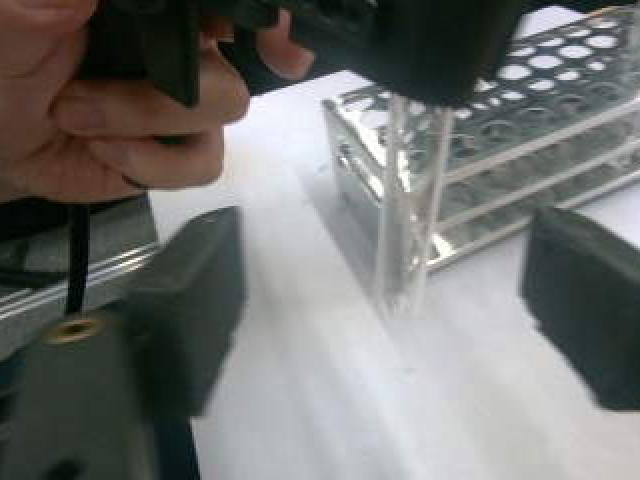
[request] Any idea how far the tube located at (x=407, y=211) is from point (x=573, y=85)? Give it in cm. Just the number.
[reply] 12.8
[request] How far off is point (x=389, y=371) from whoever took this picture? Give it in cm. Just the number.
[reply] 21.3
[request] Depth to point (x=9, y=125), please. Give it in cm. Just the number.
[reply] 14.8
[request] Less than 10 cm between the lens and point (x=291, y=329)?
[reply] no
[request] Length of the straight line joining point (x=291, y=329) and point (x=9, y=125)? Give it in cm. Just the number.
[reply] 15.2
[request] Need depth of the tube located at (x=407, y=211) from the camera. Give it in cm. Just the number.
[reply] 20.5
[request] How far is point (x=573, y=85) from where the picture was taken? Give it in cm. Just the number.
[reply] 23.3
